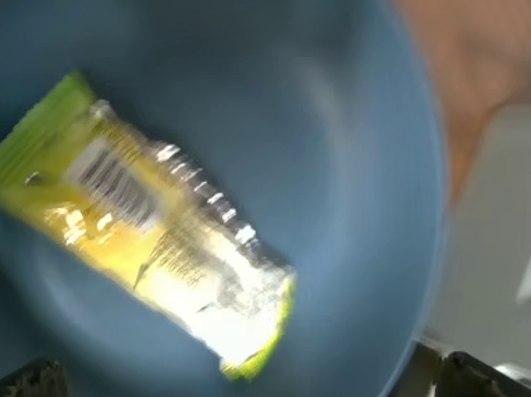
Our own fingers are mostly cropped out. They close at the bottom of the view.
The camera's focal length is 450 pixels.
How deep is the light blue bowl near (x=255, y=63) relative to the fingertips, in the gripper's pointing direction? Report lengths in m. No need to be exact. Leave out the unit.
0.12

